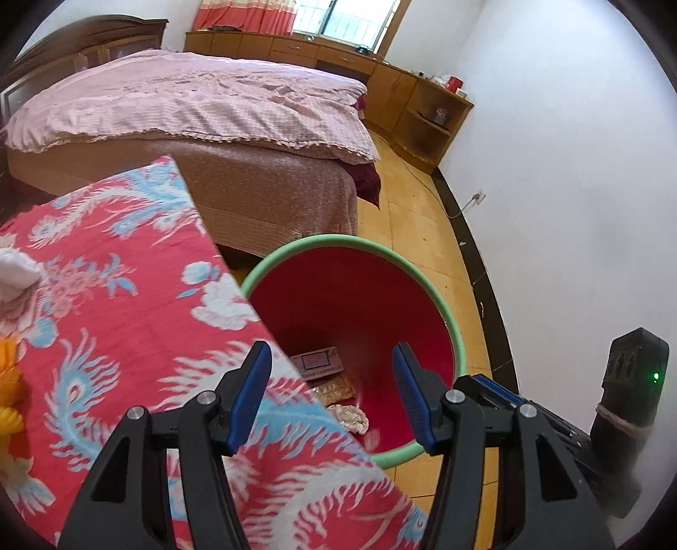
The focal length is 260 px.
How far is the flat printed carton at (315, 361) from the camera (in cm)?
46.6
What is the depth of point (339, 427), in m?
0.152
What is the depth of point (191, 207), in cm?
23.4
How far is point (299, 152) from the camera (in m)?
0.567
